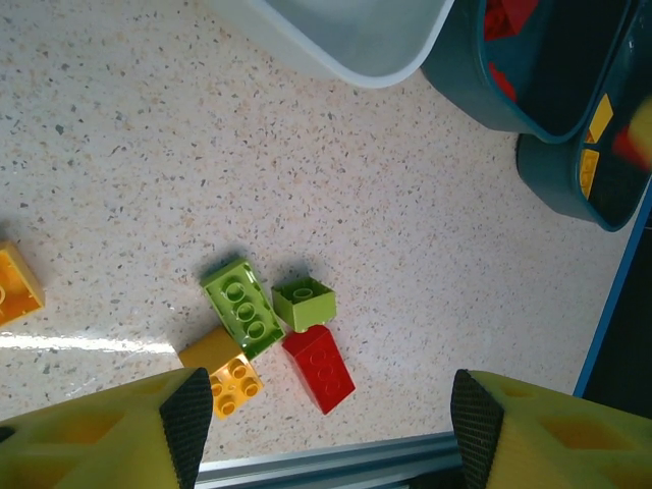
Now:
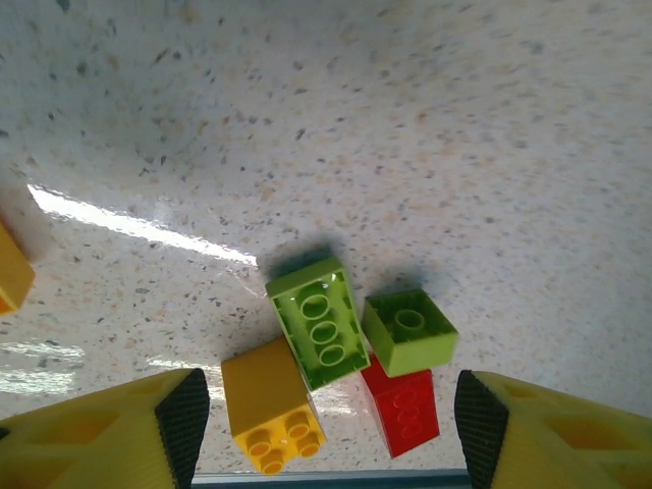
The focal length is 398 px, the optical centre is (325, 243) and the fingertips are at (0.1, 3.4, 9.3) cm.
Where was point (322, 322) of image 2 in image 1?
[243, 303]
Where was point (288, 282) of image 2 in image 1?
[213, 277]
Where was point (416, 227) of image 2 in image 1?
[291, 232]
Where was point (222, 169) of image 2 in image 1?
[159, 210]
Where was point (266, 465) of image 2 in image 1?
[222, 406]
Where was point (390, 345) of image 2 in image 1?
[291, 308]
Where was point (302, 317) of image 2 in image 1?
[228, 302]
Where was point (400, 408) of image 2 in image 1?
[317, 365]
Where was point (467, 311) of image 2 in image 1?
[348, 290]
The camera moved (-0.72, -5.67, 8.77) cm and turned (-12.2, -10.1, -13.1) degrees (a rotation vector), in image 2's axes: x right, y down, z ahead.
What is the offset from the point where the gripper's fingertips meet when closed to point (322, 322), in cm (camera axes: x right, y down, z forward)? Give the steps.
Match in image 1: (243, 303)
Lens distortion: small
Without the rotation = (243, 303) rotated by (12.2, 10.1, 13.1) degrees = (313, 206)
Shift in y = 206 - 322 = -116 px
Pixels from centre = 206 - 243 = -37 px
Depth = (focal length * move down - pixels from centre * move ahead) / shift = (398 * (-5.67) - (-37) * 8.77) / (-116) = (-2256.66 - (-324.49)) / (-116) = -1932.17 / (-116) = 16.7 cm
Right of the camera = (x - centre x) * depth / focal length = (322 - 325) * 16.7 / 398 = -0.1 cm
Down from the camera = (y - centre y) * depth / focal length = (322 - 243) * 16.7 / 398 = 3.3 cm
Offset = (right, down, depth) - fingertips = (-0.1, 3.3, 16.7) - (0.1, 3.4, 9.3) = (-0.2, -0.1, 7.4) cm
Is that point where the fingertips would close? no
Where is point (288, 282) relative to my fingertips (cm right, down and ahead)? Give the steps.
Match in image 1: (213, 277)
Lens distortion: small
Without the rotation = (213, 277) rotated by (12.2, 10.1, 13.1) degrees = (290, 175)
Shift in y = 175 - 282 = -107 px
Pixels from centre = 175 - 243 = -68 px
Depth = (focal length * move down - pixels from centre * move ahead) / shift = (398 * (-5.67) - (-68) * 8.77) / (-107) = (-2256.66 - (-596.36)) / (-107) = -1660.3 / (-107) = 15.5 cm
Right of the camera = (x - centre x) * depth / focal length = (288 - 325) * 15.5 / 398 = -1.4 cm
Down from the camera = (y - centre y) * depth / focal length = (282 - 243) * 15.5 / 398 = 1.5 cm
Offset = (right, down, depth) - fingertips = (-1.4, 1.5, 15.5) - (0.1, 3.4, 9.3) = (-1.5, -1.9, 6.2) cm
Is that point where the fingertips would close? no
